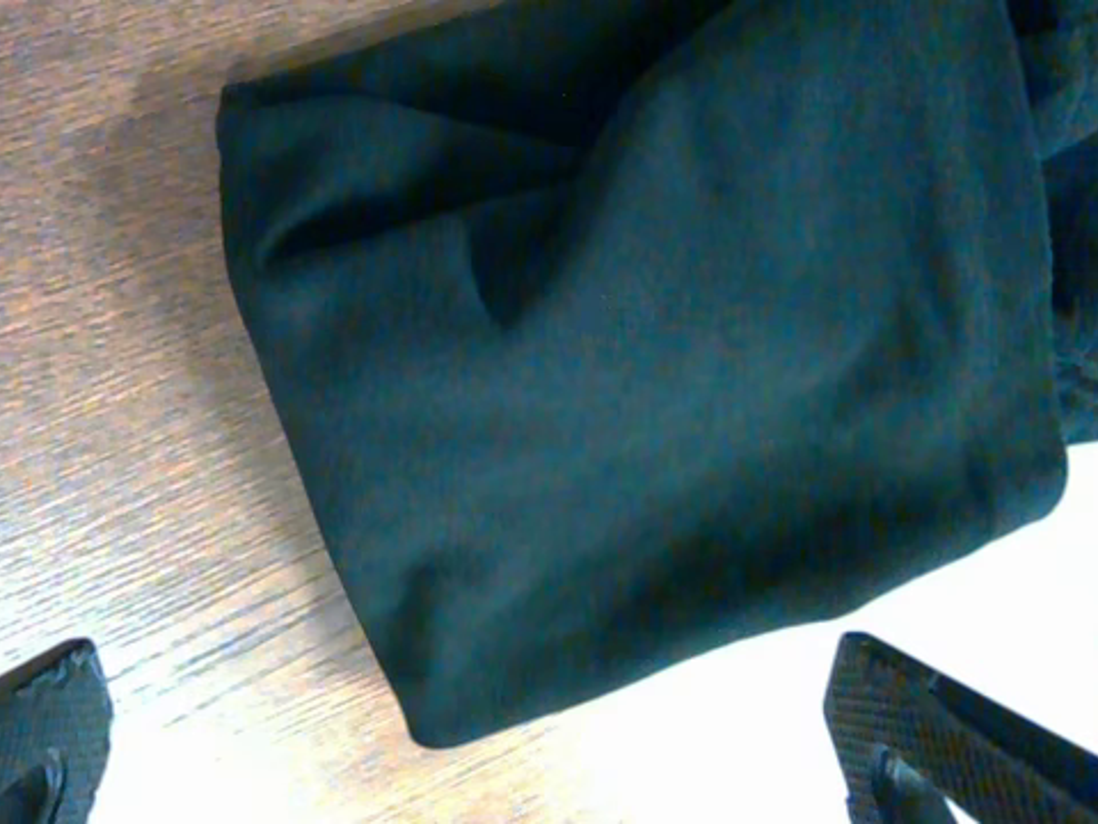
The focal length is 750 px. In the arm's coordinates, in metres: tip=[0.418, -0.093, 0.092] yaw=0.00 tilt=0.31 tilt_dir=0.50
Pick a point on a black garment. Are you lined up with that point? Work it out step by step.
Black garment: pixel (637, 236)
Going straight down, the gripper lands at: (379, 469)
Error right in the image: about 0.056 m
Error up in the image: about 0.049 m
Image right, in the arm's axes = (cos(yaw), sin(yaw)) = (cos(0.00), sin(0.00)) = (1.000, 0.000)
Image up, in the arm's axes = (-sin(yaw), cos(yaw)) = (0.000, 1.000)
Move = error right * image right + error up * image up = 0.056 * (1.000, 0.000) + 0.049 * (0.000, 1.000) = (0.056, 0.049) m
Goal = tip + move = (0.418, -0.093) + (0.056, 0.049) = (0.474, -0.044) m
Length of the move = sqrt(0.056^2 + 0.049^2) = 0.074 m
Lined up (within 0.02 m)? 0.074 >= 0.02, so no
